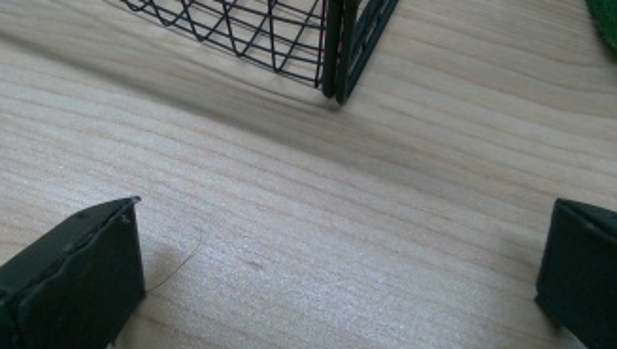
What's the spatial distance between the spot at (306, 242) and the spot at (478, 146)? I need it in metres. 0.055
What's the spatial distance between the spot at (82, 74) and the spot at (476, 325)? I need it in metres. 0.129
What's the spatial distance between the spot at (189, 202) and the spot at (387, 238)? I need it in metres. 0.051
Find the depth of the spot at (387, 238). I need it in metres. 0.101
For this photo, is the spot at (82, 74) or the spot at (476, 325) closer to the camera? spot at (476, 325)
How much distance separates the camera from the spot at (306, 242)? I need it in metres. 0.100
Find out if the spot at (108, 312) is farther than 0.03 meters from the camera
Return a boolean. True
